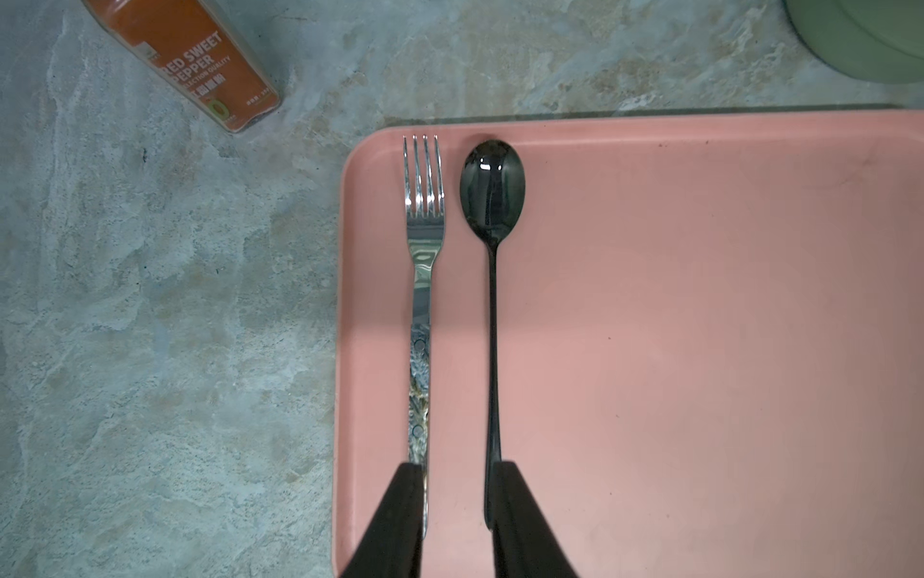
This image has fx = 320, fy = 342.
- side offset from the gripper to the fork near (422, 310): 0.021 metres to the left
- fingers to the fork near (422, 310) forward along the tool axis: 0.109 metres
